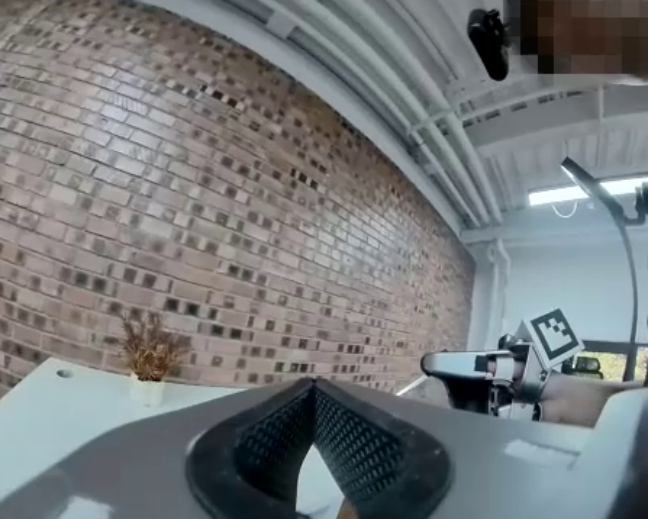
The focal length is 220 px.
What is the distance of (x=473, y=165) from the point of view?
160.9cm

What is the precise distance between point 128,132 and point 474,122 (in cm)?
243.1

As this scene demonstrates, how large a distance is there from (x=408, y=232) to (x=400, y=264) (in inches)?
11.25

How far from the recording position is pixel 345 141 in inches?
51.44

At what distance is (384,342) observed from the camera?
4.639 ft

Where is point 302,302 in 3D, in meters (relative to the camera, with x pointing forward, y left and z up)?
(1.013, 0.102, -0.202)

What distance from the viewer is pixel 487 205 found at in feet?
6.908

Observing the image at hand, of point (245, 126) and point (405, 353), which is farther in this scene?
point (405, 353)

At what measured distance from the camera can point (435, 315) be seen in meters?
1.956

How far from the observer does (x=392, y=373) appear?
4.800 ft

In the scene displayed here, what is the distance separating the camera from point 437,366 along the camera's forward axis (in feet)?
0.758

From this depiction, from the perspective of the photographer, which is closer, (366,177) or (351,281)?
(351,281)

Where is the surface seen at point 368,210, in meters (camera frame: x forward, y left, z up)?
(1.383, -0.287, 0.312)

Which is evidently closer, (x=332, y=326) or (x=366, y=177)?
(x=332, y=326)

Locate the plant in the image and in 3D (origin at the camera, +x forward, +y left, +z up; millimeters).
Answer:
(148, 347), at (439, 453, -222)

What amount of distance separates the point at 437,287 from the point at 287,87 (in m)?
2.009

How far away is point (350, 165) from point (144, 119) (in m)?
1.085

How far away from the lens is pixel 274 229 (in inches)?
37.41
